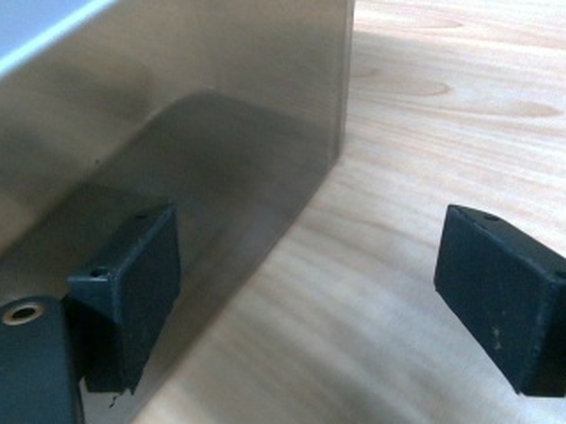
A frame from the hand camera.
how about the surface at (98, 195), is it farther than 2 in from the camera
(1) No
(2) Yes
(2) Yes

Ranking the surface at (342, 249) and the surface at (170, 290) by distance from the camera, which comes out farther?
(1) the surface at (170, 290)
(2) the surface at (342, 249)
(2) the surface at (342, 249)

What's the range from the camera to the surface at (324, 271)?
(1) 6.1 in
(2) 9.3 in
(3) 4.0 in
(4) 14.1 in
(1) 6.1 in

Which of the two, the surface at (101, 184) or the surface at (542, 117), is further from the camera?
(1) the surface at (101, 184)
(2) the surface at (542, 117)
(2) the surface at (542, 117)

